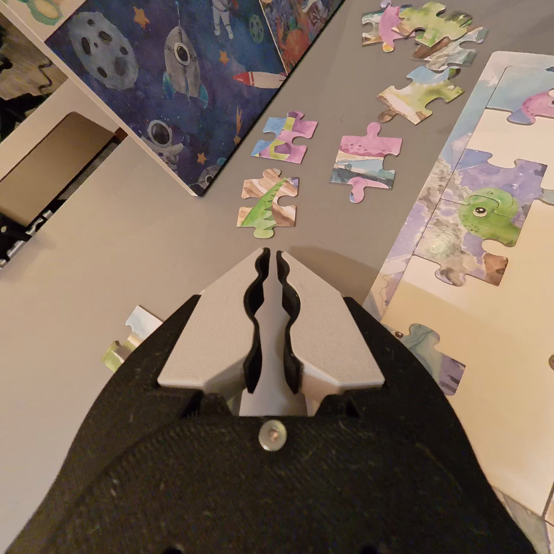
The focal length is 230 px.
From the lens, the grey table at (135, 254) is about 0.198 metres away.
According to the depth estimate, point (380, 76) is 0.204 metres from the camera.
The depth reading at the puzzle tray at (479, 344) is 0.129 metres.
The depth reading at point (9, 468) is 0.162 metres.
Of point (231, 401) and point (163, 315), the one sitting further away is point (163, 315).
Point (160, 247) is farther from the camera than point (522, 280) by 0.061 metres.
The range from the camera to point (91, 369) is 0.173 metres.
